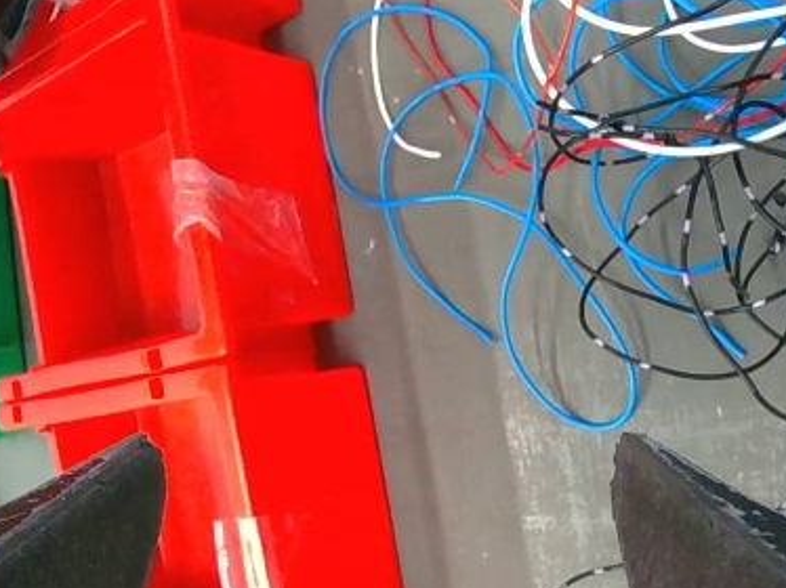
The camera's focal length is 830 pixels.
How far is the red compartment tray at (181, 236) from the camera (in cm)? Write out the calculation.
Real size ≈ 12.1 cm
Edges: (122, 3), (179, 366)
Apparent size = √((179 − 122)² + (366 − 3)²) = 367 px
Distance = focal length × real size ÷ apparent size = 830 × 12.1 ÷ 367 = 27.4 cm
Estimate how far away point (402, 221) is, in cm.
30.6
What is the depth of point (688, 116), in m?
0.24
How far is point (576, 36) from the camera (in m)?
0.26
